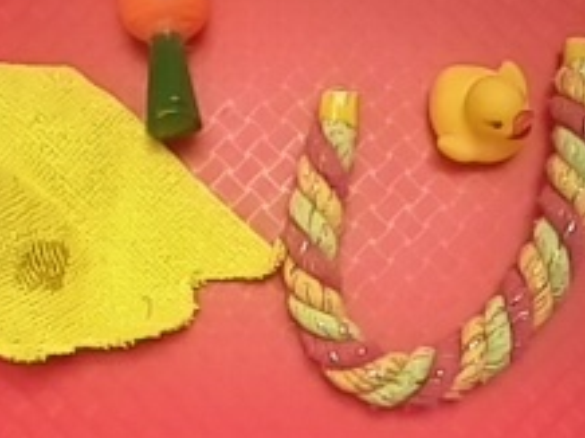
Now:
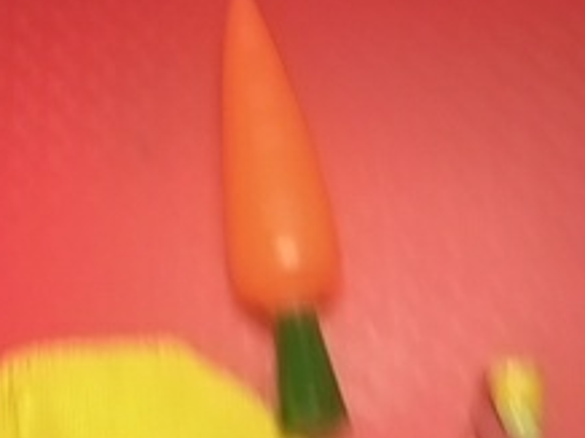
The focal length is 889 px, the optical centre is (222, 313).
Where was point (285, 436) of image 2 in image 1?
[151, 138]
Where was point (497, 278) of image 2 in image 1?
[335, 30]
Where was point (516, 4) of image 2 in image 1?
out of view
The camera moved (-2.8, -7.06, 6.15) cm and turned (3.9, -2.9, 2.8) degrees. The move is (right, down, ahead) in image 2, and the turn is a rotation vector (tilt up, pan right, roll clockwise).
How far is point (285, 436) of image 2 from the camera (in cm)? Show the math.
Same point in image 1: (151, 138)
Lens distortion: small
Corrected for the turn = (151, 138) rotated by (-3.9, 2.9, -2.8) degrees = (190, 203)
Shift in y = 203 - 436 = -233 px
Pixels from centre = 203 - 313 = -110 px
Depth = (focal length · move down - pixels from centre · move ahead) / shift = (889 · (-7.06) - (-110) · 6.15) / (-233) = (-6276.34 - (-676.5)) / (-233) = -5599.84 / (-233) = 24.0 cm
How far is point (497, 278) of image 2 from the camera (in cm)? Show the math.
Same point in image 1: (335, 30)
Lens distortion: small
Corrected for the turn = (335, 30) rotated by (-3.9, 2.9, -2.8) degrees = (366, 87)
Shift in y = 87 - 278 = -191 px
Pixels from centre = 87 - 313 = -226 px
Depth = (focal length · move down - pixels from centre · move ahead) / shift = (889 · (-7.06) - (-226) · 6.15) / (-191) = (-6276.34 - (-1389.9)) / (-191) = -4886.44 / (-191) = 25.6 cm
